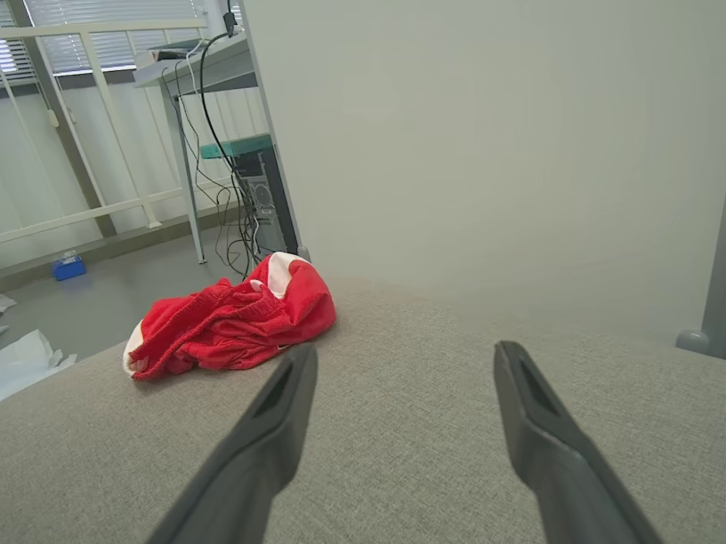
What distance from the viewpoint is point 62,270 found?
6.366ft

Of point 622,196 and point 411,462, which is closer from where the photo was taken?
point 411,462

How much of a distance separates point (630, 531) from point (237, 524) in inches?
2.23

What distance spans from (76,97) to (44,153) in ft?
0.89

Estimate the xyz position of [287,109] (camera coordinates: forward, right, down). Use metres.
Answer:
(1.038, -0.166, -0.358)

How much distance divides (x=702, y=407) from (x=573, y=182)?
415 millimetres

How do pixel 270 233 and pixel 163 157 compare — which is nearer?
pixel 270 233

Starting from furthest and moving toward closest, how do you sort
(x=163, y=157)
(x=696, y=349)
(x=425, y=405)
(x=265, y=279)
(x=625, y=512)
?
(x=163, y=157) → (x=696, y=349) → (x=265, y=279) → (x=425, y=405) → (x=625, y=512)

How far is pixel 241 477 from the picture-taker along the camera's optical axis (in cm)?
6.9

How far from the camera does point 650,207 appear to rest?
522 millimetres

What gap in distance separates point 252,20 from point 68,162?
1.41 m

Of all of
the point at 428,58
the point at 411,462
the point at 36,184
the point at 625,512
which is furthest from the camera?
the point at 36,184

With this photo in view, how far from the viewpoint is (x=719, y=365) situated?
0.29 m

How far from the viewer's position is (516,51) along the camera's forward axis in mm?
596

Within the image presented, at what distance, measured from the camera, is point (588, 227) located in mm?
590

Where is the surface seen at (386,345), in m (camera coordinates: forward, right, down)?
(0.371, 0.020, 0.063)

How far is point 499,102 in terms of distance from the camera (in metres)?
0.64

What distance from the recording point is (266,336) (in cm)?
36.1

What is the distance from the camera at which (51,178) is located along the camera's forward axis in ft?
6.50

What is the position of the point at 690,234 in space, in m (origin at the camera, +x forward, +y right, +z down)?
(0.497, 0.391, -0.047)

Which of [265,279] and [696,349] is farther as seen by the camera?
[696,349]

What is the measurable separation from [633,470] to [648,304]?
44.0 cm

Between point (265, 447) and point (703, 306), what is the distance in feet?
2.03
